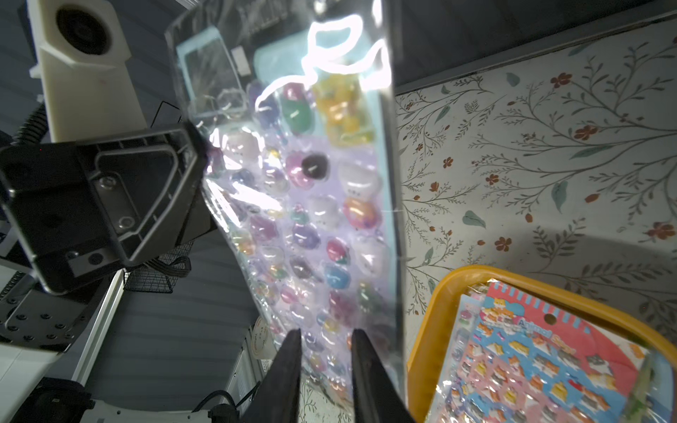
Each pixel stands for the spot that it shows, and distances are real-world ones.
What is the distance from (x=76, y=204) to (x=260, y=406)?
124 mm

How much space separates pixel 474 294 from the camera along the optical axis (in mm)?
241

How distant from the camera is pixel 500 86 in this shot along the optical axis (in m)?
0.339

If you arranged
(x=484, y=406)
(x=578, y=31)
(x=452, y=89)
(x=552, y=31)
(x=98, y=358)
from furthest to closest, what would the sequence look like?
1. (x=98, y=358)
2. (x=452, y=89)
3. (x=552, y=31)
4. (x=578, y=31)
5. (x=484, y=406)

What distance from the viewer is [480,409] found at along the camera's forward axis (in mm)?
205

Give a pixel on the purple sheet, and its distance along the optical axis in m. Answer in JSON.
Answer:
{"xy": [311, 183], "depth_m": 0.075}

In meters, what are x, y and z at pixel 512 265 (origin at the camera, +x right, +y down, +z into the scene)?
(0.202, 0.059, 0.259)

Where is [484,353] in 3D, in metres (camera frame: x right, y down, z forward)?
(0.142, 0.124, 0.215)

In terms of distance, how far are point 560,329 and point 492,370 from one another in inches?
2.47

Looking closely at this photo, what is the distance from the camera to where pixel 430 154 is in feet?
1.319

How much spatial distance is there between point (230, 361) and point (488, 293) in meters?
0.802

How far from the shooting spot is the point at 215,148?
0.089 metres

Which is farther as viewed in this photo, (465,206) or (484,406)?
(465,206)

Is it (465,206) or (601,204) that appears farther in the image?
(465,206)

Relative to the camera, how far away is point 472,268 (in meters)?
0.229

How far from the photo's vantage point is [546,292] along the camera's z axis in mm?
182

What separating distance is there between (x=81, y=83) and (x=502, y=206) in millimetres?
386

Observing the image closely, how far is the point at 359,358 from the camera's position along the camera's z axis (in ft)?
0.240

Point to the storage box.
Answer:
(513, 273)
